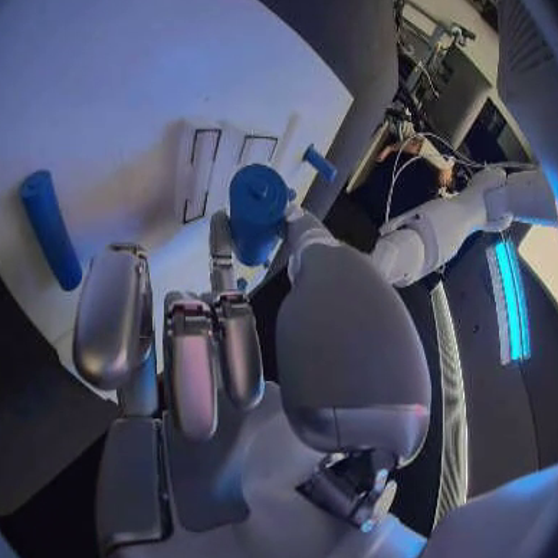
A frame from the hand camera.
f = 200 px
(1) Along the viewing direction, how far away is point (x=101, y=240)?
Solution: 8.0 cm
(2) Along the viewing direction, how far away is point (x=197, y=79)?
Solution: 7.4 cm
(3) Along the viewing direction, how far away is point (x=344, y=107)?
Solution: 23.6 cm
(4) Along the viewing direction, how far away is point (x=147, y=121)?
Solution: 6.8 cm
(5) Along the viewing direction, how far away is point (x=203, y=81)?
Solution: 7.7 cm
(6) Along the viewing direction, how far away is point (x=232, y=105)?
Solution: 10.3 cm
